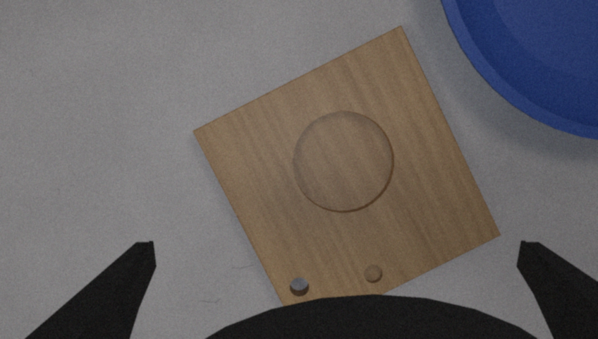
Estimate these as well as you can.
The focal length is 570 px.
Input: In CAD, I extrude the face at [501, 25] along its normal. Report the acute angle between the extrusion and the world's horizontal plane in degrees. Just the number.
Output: 70
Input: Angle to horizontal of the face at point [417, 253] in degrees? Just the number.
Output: 0
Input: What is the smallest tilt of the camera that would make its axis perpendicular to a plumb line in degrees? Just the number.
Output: 85
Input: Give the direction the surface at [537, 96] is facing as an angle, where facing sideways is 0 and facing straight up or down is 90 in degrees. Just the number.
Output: 53
